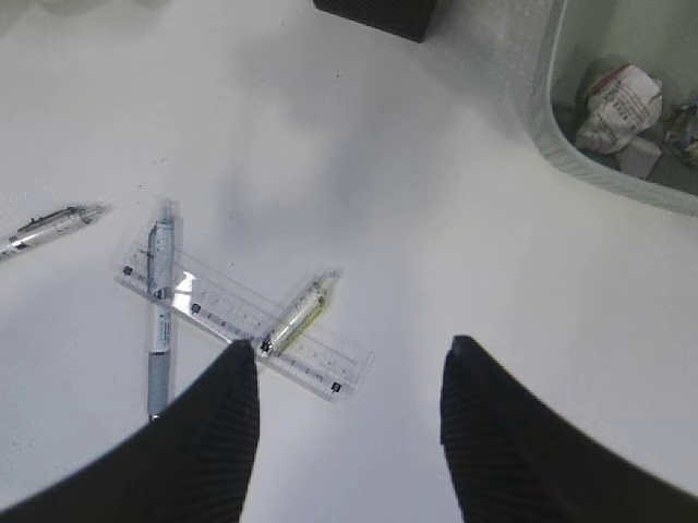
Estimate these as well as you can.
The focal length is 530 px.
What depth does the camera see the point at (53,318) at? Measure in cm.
35.8

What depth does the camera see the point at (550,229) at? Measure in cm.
32.2

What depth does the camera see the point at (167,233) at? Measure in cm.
34.2

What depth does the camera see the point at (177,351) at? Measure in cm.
34.9

